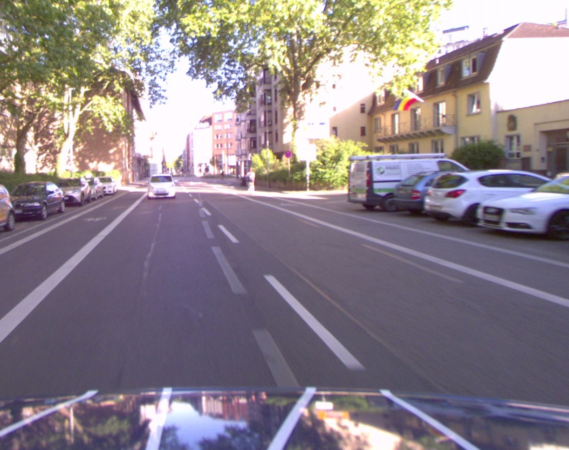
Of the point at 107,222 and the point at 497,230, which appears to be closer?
the point at 497,230

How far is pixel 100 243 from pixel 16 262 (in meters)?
2.24

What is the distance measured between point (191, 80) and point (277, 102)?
12188 millimetres

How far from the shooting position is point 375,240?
10.9m

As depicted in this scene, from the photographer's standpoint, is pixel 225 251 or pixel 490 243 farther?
pixel 490 243

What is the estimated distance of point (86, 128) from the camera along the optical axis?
1586 inches

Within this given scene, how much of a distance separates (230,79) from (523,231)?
39.3 m

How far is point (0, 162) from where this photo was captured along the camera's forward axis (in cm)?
2917

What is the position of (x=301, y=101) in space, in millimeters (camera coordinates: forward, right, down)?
(35084, 1057, -9954)

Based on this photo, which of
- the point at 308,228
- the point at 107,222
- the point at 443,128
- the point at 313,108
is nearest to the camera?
the point at 308,228

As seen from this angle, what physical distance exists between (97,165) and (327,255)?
4217 cm

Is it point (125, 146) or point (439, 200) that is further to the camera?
point (125, 146)

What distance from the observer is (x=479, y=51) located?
37156 mm

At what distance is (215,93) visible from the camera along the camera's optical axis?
4460 cm

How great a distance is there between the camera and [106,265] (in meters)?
7.41

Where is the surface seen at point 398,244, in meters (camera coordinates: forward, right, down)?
(10.58, 2.31, 0.37)

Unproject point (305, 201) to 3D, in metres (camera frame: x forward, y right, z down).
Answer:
(24.23, 0.82, -1.35)

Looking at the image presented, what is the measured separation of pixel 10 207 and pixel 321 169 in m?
22.5

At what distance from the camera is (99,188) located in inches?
980

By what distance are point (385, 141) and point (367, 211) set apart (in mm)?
31624

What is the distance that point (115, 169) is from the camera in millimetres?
40381

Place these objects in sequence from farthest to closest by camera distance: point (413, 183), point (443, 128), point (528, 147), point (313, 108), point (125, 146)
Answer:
point (313, 108), point (125, 146), point (443, 128), point (528, 147), point (413, 183)

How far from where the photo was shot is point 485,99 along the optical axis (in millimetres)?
35754
